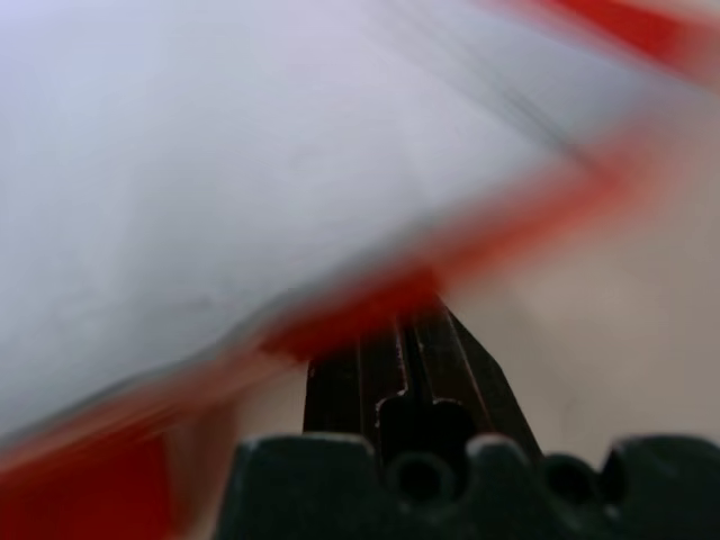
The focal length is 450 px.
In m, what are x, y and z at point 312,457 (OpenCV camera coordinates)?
(-0.006, 0.024, 0.057)

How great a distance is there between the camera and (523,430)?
0.06 m

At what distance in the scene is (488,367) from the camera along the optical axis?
0.07 metres

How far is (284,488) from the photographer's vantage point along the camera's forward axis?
5.3 centimetres

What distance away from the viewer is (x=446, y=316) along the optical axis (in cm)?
7.5

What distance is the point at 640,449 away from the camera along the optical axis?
58mm

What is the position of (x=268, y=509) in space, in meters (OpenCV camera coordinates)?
(-0.010, 0.028, 0.050)

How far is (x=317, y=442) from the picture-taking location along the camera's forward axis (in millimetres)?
58

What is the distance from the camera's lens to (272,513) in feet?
0.16

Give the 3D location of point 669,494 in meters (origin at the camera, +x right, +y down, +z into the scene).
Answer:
(0.037, 0.027, 0.052)

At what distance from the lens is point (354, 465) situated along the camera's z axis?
0.185 ft

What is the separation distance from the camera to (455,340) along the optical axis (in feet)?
0.23
